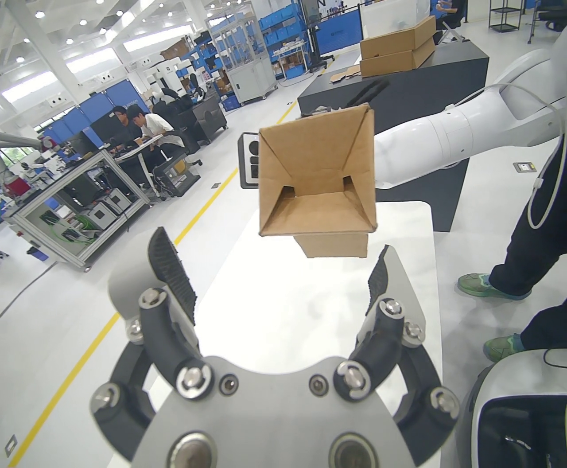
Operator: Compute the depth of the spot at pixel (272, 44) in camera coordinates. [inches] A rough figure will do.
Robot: 191 in or so.
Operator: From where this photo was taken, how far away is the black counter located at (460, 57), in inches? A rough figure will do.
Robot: 27 in.
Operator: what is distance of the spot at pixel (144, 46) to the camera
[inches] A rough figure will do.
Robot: The camera is 211 in from the spot at pixel (144, 46).
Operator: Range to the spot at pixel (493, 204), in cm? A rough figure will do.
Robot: Estimated at 123 cm.
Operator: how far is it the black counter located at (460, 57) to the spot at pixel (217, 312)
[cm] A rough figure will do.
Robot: My estimate is 122 cm.
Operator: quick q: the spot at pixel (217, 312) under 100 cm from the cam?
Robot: Yes
